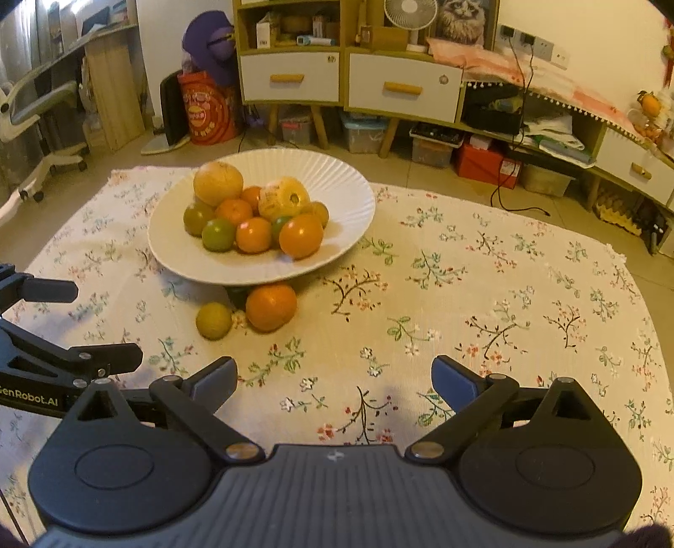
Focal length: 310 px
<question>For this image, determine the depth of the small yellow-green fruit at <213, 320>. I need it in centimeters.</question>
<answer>About 21.4 cm from the camera.</answer>
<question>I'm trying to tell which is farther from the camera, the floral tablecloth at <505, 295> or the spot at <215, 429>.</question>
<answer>Farther: the floral tablecloth at <505, 295></answer>
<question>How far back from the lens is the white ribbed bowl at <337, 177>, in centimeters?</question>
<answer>About 31.1 cm.</answer>
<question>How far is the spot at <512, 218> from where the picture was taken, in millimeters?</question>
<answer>The depth is 323 mm.</answer>
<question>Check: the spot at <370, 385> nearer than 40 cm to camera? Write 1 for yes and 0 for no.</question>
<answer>1</answer>
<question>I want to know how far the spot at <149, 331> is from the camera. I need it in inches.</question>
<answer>It's about 8.9 in away.</answer>
